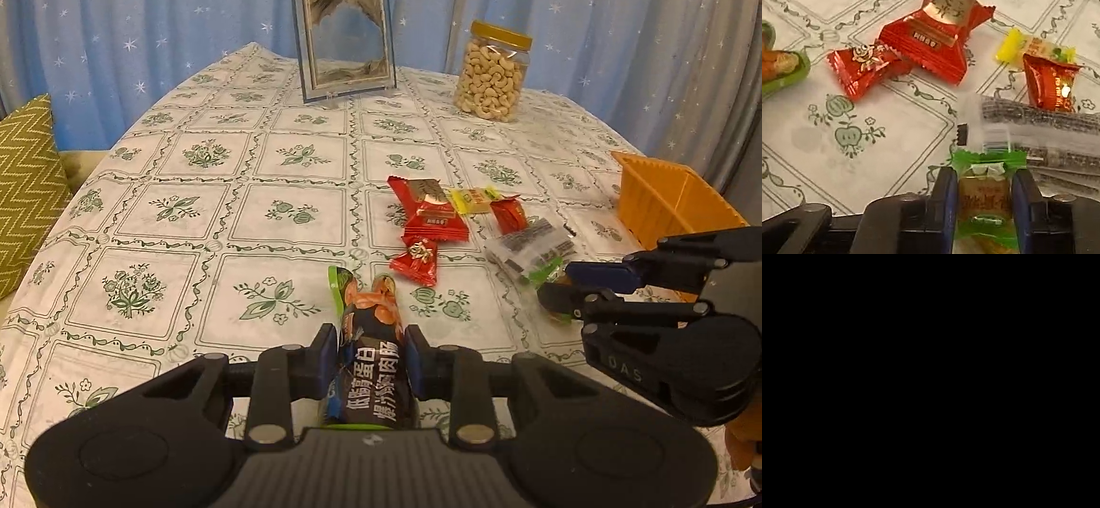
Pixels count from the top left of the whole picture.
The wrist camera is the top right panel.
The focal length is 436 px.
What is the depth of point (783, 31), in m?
0.234
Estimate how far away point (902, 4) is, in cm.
28.0
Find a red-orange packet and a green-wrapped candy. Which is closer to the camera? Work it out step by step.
Red-orange packet: pixel (1052, 83), depth ≈ 22.4 cm
Green-wrapped candy: pixel (986, 193), depth ≈ 12.8 cm
Compare the depths: 12.8 < 22.4
Closer to the camera: green-wrapped candy
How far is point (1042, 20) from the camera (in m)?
0.301
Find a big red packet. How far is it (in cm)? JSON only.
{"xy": [936, 31], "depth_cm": 22.9}
